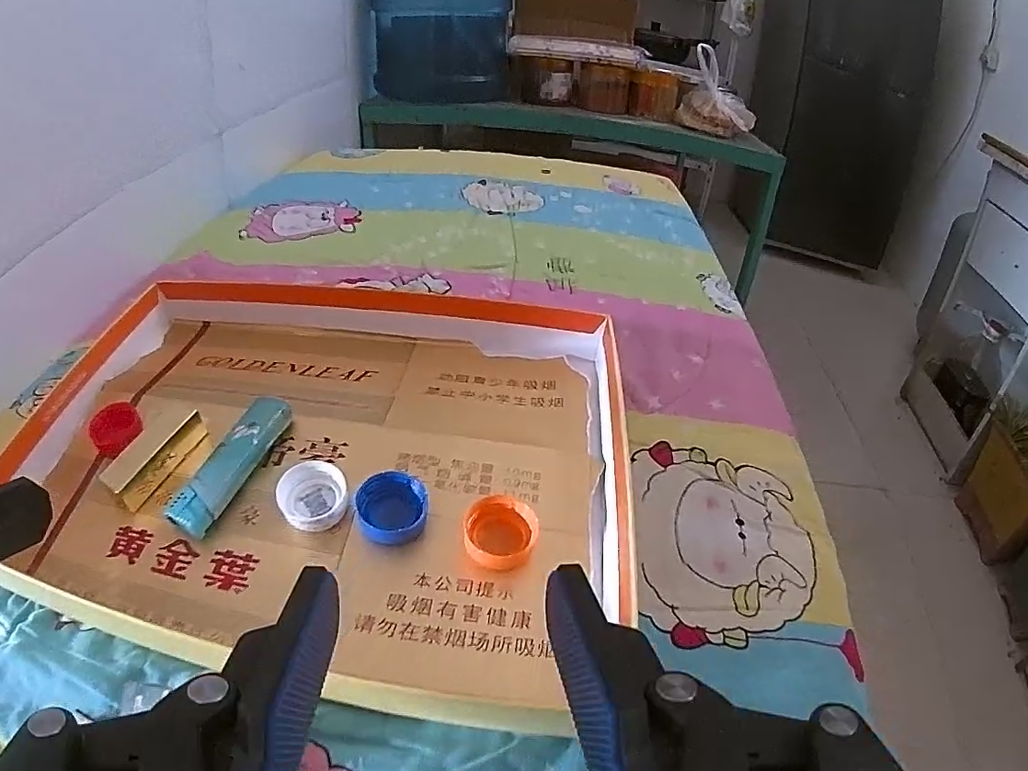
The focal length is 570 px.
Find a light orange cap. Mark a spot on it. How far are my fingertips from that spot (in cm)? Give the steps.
Where the fingertips would meet: at (451, 589), depth ≈ 12.9 cm
Light orange cap: at (499, 531), depth ≈ 23.5 cm
Ahead = object depth - fingertip depth = 23.5 - 12.9 = 10.6 cm
Right of the fingertips ≈ 2.1 cm
Down from the fingertips ≈ 0.4 cm
Straight-line distance = sqrt(ahead^2 + right^2 + down^2) = sqrt(10.6^2 + 2.1^2 + 0.4^2) = 10.8 cm
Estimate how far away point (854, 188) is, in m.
1.52
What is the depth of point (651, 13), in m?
1.62
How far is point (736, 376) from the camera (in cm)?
33.2
